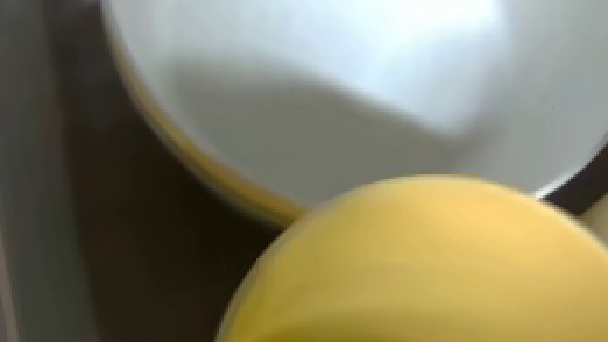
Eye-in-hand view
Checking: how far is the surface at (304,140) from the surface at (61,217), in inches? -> 2.7
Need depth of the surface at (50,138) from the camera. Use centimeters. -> 20.3
